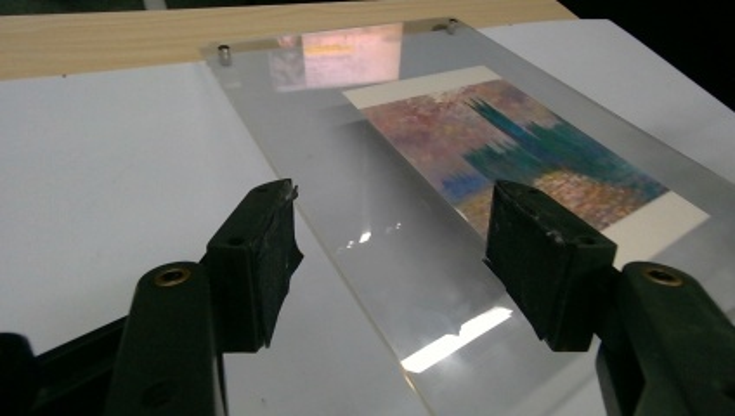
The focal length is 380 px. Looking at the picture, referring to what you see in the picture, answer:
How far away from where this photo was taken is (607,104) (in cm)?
37.2

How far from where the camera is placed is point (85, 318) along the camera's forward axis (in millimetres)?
162

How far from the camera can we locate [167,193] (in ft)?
0.673

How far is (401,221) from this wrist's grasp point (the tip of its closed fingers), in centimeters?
12.0

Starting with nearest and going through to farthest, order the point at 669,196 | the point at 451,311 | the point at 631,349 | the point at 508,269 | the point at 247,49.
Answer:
the point at 631,349, the point at 508,269, the point at 451,311, the point at 669,196, the point at 247,49

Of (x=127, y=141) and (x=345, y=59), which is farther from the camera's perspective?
(x=345, y=59)

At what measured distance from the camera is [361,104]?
0.782 ft

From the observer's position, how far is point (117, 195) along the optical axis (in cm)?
19.8

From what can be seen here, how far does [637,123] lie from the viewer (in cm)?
36.4

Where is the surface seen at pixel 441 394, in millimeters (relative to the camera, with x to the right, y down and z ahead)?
(35, 88, 178)

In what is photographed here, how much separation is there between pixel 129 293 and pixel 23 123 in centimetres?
12.5

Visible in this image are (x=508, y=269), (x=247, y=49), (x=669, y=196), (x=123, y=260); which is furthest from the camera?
(x=247, y=49)

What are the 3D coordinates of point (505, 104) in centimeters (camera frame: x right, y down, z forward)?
(9.6, -7.2, 26.1)

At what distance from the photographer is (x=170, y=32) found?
1.035 feet

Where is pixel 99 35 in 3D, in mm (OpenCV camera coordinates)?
(-211, -136, 294)

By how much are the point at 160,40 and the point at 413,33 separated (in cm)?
21.8

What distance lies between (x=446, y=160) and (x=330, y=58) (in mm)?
157

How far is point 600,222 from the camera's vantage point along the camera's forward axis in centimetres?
19.3

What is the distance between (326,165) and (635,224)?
17.8cm

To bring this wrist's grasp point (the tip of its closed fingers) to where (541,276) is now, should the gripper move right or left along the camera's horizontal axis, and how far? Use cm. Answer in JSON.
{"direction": "right", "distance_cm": 2.7}

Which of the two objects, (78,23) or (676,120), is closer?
(78,23)

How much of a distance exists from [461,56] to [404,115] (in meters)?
0.151

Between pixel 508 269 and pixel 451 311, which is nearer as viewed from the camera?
pixel 508 269

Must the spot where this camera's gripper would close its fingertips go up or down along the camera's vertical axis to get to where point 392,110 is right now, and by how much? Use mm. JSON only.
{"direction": "up", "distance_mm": 64}

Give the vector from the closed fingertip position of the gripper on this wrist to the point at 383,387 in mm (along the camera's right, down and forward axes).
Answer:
(-2, 81, 62)

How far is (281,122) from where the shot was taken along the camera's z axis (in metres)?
0.255
